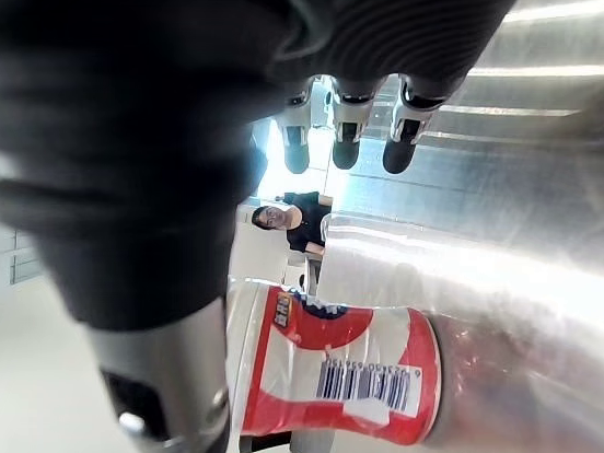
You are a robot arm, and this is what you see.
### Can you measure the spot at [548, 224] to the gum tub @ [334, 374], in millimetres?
Approx. 113 mm

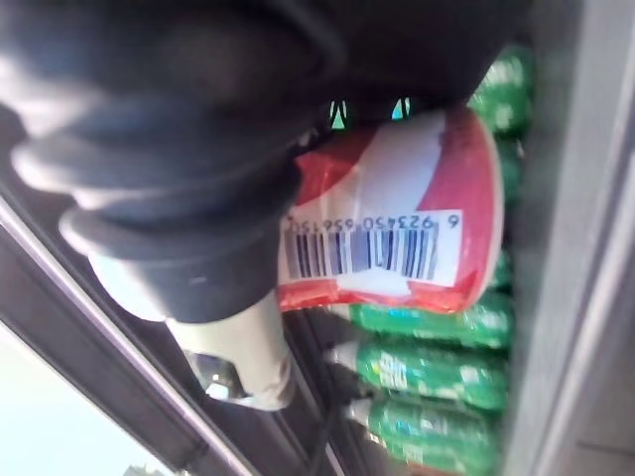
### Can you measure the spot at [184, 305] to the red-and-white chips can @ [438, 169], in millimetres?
Approx. 75 mm

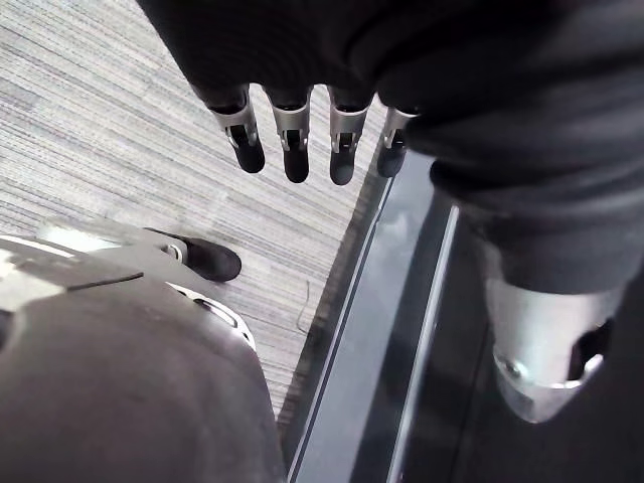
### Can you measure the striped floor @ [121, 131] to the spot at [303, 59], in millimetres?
Approx. 597 mm

